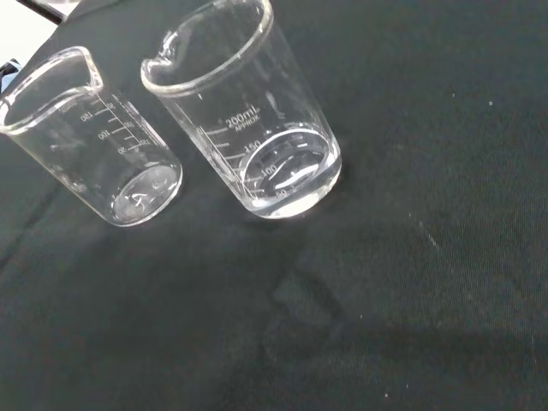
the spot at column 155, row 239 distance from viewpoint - 31.9 cm.
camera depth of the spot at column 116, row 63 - 52.2 cm.
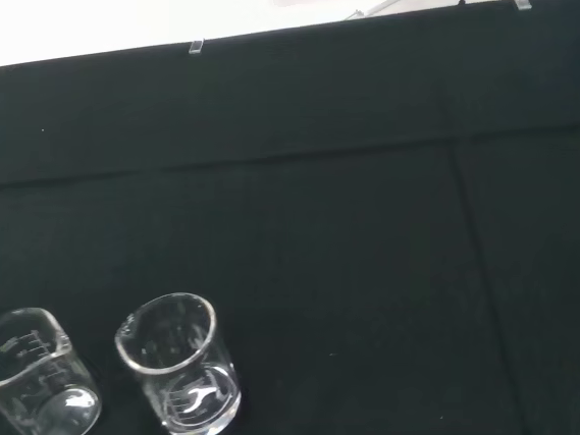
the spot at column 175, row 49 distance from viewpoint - 98.1 cm.
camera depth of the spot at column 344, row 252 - 60.0 cm.
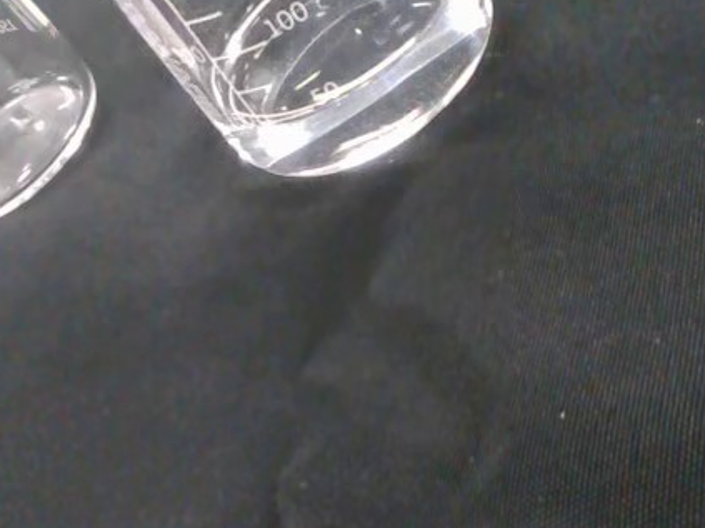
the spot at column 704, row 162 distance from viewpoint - 16.2 cm.
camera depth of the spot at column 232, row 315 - 19.2 cm.
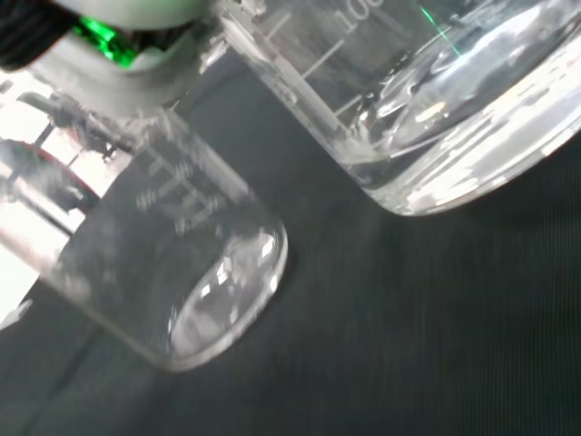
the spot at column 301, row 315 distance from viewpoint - 15.2 cm.
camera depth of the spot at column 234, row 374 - 15.4 cm.
